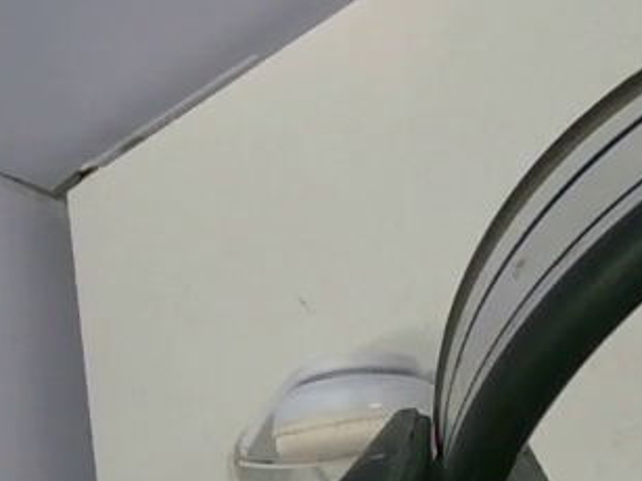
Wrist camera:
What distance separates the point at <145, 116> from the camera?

That's 0.723 meters.

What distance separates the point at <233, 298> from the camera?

That's 0.610 meters.

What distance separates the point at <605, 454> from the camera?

That's 0.418 meters.

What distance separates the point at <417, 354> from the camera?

That's 0.505 meters.

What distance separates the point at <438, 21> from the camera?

That's 0.575 meters.

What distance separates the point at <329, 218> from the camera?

That's 0.580 meters.

